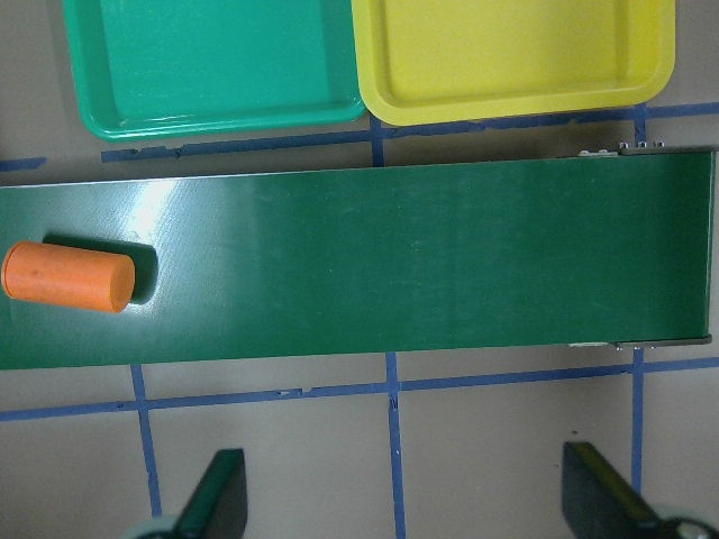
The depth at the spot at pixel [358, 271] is 41.7 centimeters.
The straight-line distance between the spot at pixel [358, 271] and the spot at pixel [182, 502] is 31.7 centimeters.
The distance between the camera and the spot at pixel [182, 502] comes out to 53.0 centimeters.
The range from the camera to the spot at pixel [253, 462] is 52.2 centimeters.
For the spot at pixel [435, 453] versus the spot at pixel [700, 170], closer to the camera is the spot at pixel [700, 170].
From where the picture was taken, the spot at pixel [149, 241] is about 41.7 centimeters away.
